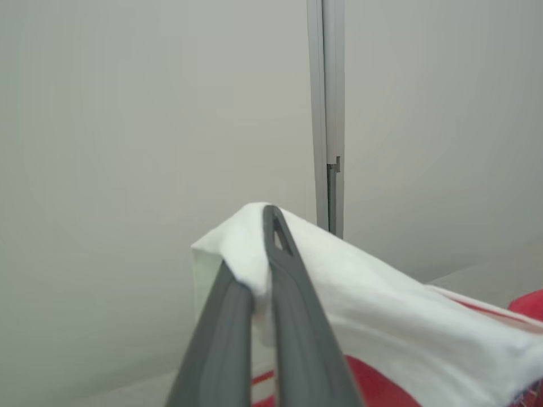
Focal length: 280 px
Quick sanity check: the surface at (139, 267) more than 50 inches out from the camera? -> No
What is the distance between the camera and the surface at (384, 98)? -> 53.4 centimeters
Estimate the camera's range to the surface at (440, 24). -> 51.2 centimeters
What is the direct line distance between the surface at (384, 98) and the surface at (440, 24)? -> 17.6 centimeters
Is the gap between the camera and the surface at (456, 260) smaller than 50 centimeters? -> No
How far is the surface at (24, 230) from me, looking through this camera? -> 43.8 centimeters
